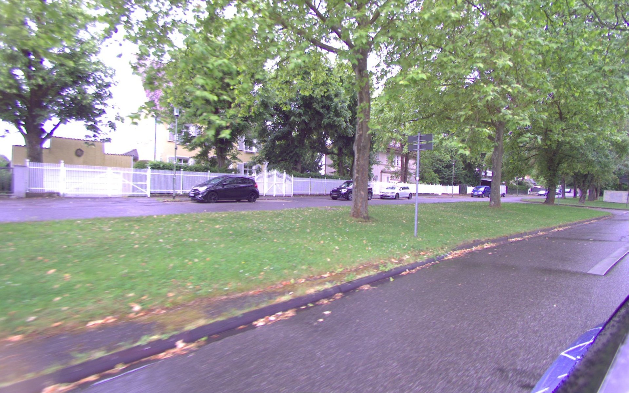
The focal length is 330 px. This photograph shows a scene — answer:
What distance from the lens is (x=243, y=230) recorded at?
25.9 ft

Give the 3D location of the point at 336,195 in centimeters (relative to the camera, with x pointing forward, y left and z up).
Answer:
(2615, -211, -21)

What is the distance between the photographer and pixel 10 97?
53.9ft

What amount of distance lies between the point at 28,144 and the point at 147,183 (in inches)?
229

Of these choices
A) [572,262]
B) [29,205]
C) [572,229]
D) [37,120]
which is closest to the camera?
[572,262]

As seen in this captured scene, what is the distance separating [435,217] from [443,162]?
4212cm

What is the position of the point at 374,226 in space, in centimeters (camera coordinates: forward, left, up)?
(1020, -201, -101)

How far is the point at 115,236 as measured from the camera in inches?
259

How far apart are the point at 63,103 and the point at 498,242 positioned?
20941 millimetres

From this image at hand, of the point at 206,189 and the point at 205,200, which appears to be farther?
the point at 205,200

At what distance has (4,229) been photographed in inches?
263

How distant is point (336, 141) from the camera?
35.4 meters

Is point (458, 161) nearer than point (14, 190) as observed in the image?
No

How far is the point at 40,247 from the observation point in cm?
549

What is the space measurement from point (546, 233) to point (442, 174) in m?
42.5

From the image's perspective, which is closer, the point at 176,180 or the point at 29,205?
the point at 29,205

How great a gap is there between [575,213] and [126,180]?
30439mm

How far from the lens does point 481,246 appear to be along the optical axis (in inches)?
377

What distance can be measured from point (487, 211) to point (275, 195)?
15193 mm

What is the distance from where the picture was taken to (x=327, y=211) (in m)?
12.7

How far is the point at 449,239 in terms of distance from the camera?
9.13 metres

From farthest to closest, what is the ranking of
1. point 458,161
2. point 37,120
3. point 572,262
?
point 458,161 > point 37,120 > point 572,262

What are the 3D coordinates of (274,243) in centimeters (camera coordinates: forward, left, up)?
(710, 78, -106)
